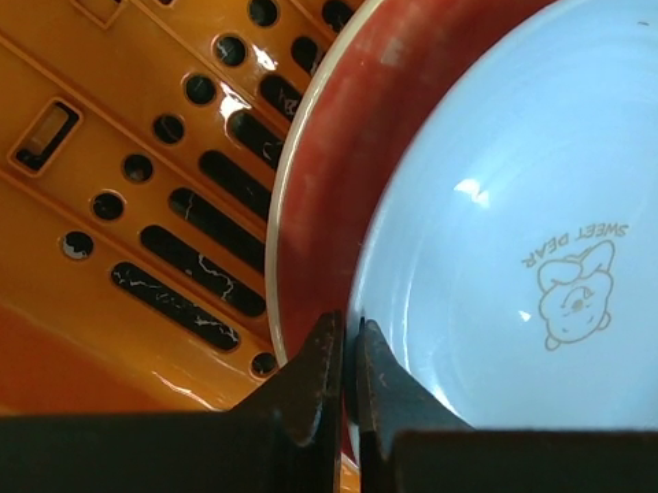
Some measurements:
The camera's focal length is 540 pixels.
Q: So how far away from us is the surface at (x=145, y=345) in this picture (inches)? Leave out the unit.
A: 7.5
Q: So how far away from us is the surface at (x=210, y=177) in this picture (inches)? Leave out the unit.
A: 7.1
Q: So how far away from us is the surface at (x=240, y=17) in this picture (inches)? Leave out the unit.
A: 6.6
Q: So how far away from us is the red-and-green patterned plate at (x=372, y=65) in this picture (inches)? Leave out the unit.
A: 5.6
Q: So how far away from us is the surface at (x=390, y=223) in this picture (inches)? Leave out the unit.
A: 5.5
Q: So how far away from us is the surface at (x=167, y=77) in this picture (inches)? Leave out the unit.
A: 6.6
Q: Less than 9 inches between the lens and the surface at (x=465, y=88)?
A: yes
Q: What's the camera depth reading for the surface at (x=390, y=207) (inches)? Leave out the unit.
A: 5.3
